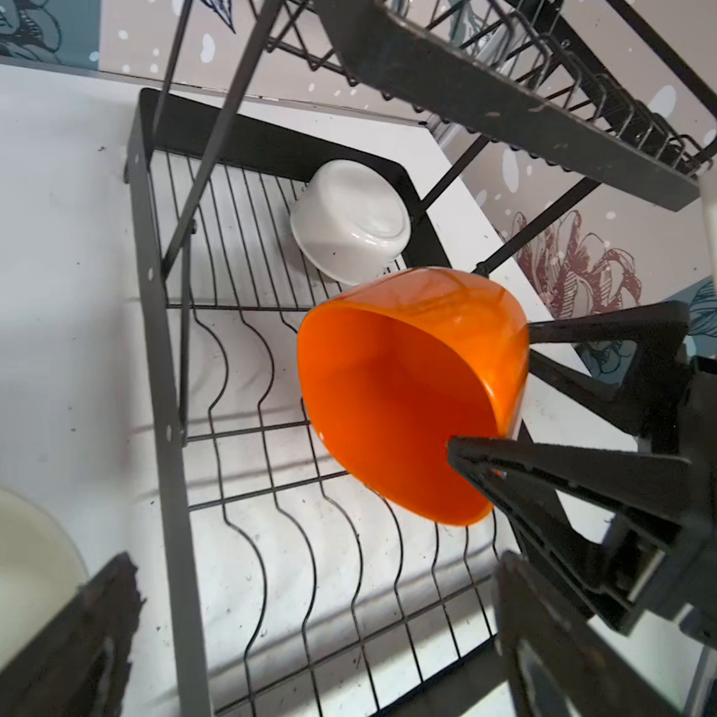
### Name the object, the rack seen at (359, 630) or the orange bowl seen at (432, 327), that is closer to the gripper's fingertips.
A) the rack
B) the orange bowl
B) the orange bowl

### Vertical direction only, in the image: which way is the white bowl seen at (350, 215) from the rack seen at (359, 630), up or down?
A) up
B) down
A) up

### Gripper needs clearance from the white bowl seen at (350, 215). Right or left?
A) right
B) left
B) left

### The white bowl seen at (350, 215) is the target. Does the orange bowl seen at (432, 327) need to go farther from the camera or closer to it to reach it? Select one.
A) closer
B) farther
B) farther

